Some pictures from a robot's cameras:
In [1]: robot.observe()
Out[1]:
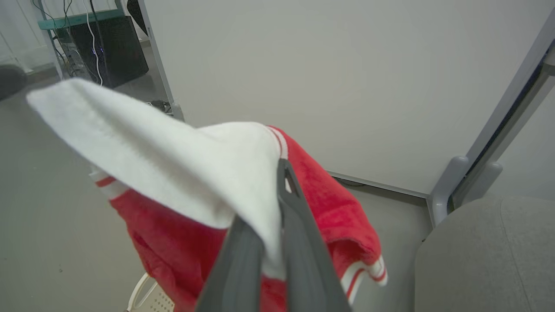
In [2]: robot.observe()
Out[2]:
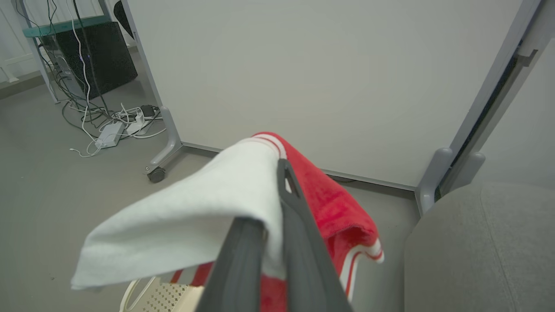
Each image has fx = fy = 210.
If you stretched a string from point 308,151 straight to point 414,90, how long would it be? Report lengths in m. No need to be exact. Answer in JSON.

{"value_m": 0.34}

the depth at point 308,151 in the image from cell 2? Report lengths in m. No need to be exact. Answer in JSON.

{"value_m": 0.72}

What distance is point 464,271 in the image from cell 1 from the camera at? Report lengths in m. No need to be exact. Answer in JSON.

{"value_m": 0.29}

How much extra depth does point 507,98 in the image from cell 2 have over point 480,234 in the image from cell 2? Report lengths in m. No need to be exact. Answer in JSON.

{"value_m": 0.17}

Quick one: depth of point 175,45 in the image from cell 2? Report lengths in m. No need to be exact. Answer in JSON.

{"value_m": 0.65}

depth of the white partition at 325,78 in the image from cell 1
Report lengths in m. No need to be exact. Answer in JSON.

{"value_m": 0.56}

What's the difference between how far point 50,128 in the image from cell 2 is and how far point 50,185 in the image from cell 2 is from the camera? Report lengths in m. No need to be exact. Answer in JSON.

{"value_m": 0.37}

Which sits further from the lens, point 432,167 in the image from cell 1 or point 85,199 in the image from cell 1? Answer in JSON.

{"value": "point 85,199 in the image from cell 1"}

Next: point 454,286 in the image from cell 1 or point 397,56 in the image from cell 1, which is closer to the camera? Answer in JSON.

{"value": "point 454,286 in the image from cell 1"}

